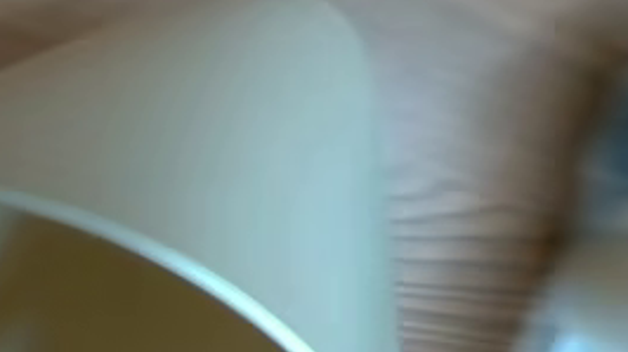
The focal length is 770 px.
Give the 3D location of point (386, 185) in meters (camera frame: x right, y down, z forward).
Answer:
(0.038, 0.005, 0.394)

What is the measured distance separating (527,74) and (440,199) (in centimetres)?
8.4

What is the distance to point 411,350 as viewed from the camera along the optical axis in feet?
1.32

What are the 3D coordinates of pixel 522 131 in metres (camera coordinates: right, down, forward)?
(0.115, -0.024, 0.409)

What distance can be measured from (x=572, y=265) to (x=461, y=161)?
82 mm

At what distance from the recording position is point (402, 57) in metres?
0.39

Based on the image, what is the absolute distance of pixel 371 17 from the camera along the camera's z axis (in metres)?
0.39

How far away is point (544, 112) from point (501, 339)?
127 mm

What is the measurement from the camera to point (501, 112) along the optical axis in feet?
1.33

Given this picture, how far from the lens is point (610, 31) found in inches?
16.49

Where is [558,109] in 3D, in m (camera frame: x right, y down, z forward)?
(0.136, -0.037, 0.414)

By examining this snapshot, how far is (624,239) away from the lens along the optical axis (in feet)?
1.23

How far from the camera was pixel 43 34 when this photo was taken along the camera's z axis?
35.3 cm

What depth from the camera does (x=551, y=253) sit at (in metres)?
0.42

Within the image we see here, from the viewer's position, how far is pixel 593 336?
361 mm
